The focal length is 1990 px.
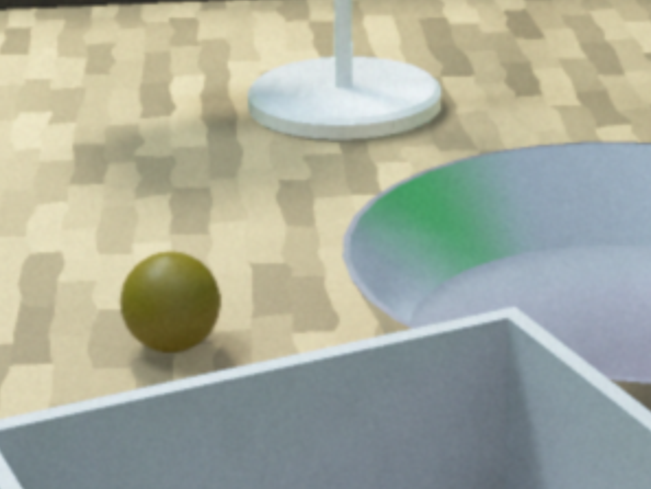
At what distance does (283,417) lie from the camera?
67.2cm

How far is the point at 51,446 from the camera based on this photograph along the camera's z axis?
2.092ft

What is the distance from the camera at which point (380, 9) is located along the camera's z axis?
128.1 centimetres

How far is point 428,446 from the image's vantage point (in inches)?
27.66

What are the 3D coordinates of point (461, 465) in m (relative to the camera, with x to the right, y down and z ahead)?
(0.048, 0.079, 0.712)

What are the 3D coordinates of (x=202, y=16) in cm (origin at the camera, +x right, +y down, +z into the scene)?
(-7.9, -14.7, 127.7)

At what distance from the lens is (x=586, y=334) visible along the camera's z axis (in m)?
0.842

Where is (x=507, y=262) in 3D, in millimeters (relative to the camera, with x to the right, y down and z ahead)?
(82, 8, 910)

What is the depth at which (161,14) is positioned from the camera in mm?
1283

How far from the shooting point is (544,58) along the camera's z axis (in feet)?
3.892

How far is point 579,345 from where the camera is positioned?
2.733ft

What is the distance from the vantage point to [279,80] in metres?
1.117
